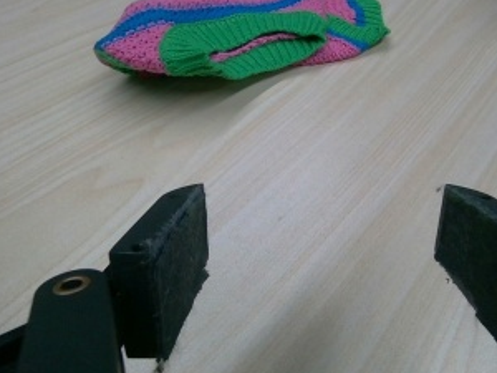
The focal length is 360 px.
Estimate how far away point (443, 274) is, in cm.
15.8
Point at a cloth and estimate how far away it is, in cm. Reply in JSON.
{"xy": [242, 27], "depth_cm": 22.6}
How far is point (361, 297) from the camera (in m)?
0.150
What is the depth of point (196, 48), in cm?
20.4
